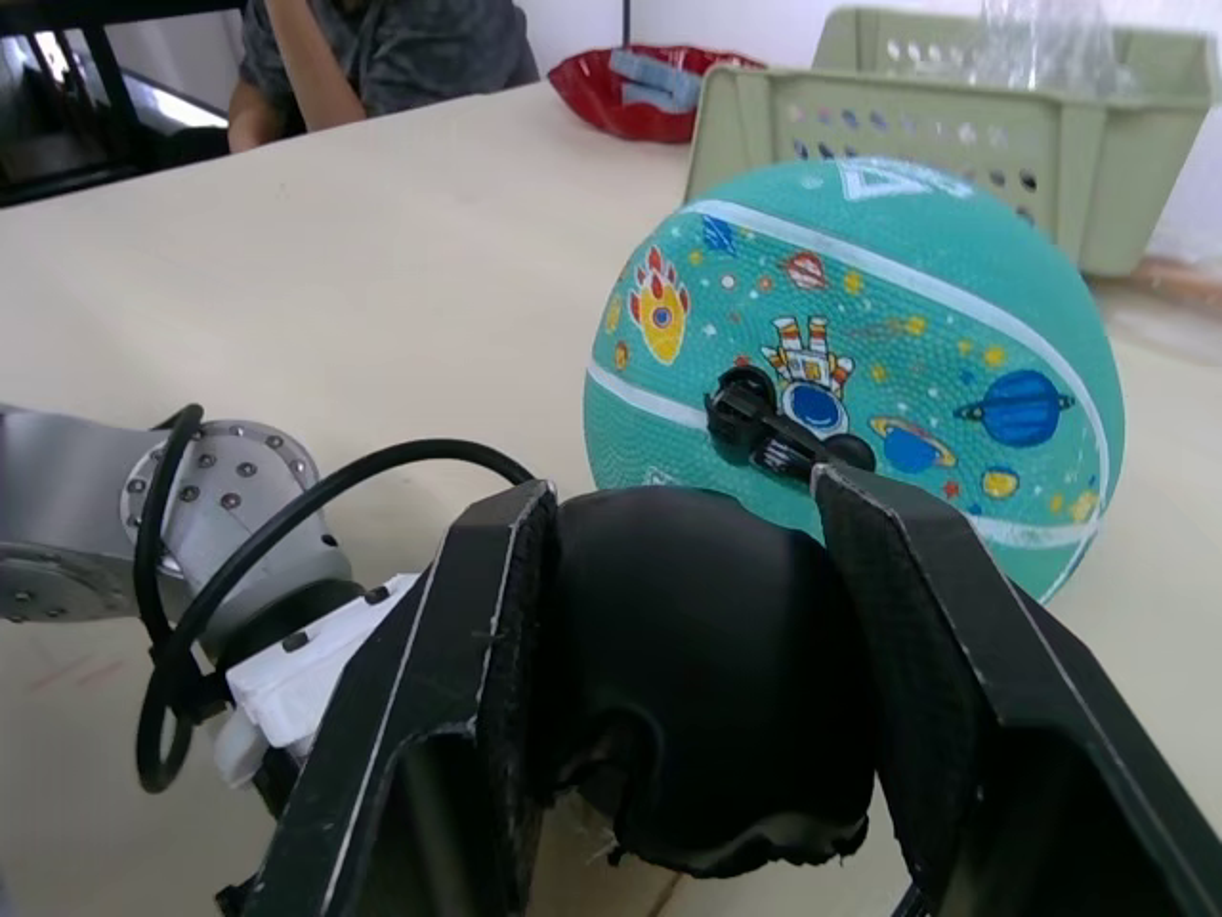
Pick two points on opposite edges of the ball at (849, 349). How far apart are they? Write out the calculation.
Actual size ≈ 16.0 cm
Endpoints: (611, 288), (1125, 420)
Size in pixels = √((1125 − 611)² + (420 − 288)²) = 531 px
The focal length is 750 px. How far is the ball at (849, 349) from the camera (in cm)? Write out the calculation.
Depth = focal length × actual size / size in pixels = 750 × 16.0 / 531 = 22.6 cm
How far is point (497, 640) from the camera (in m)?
0.064
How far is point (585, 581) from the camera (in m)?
0.081
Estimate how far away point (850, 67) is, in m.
0.669
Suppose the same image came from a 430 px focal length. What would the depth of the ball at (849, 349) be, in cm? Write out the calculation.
Depth = focal length × actual size / size in pixels = 430 × 16.0 / 531 = 13.0 cm
